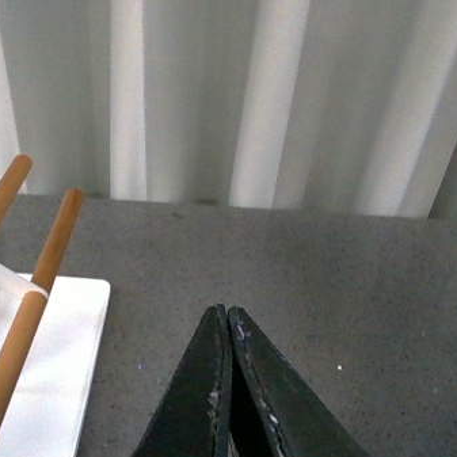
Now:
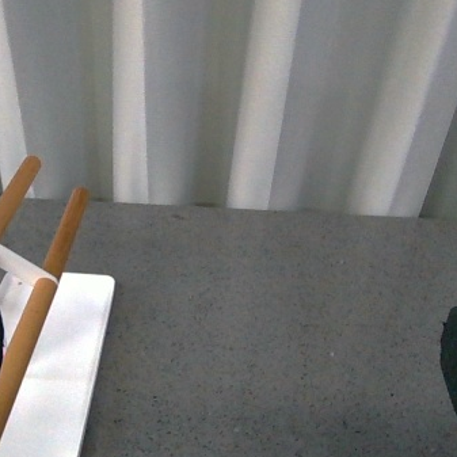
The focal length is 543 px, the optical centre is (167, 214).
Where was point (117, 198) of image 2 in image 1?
[114, 195]
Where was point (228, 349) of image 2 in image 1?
hidden
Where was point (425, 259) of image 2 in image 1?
[435, 264]
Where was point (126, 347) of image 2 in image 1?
[122, 359]
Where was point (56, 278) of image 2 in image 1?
[46, 291]
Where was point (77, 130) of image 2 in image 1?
[73, 124]
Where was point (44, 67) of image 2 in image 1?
[37, 57]
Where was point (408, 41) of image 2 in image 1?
[424, 34]
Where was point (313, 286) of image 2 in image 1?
[319, 293]
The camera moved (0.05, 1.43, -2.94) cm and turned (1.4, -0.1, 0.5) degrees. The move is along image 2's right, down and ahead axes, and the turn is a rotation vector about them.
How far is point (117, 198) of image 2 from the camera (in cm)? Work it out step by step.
In image 1: (114, 195)
Lens distortion: small
Corrected for the turn = (114, 195) rotated by (-1.4, 0.1, -0.5) degrees = (115, 209)
Parallax in y = 209 - 198 = 11 px
Pixels from centre = 209 - 214 = -5 px
Depth = (focal length * move down - pixels from centre * move ahead) / parallax = (543 * 1.43 - (-5) * (-2.94)) / 11 = (776.49 - 14.7) / 11 = 761.79 / 11 = 69.3 cm
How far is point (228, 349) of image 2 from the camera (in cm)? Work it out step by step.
In image 1: hidden, so can't triangulate
Depth by eye ≈ 47.6 cm
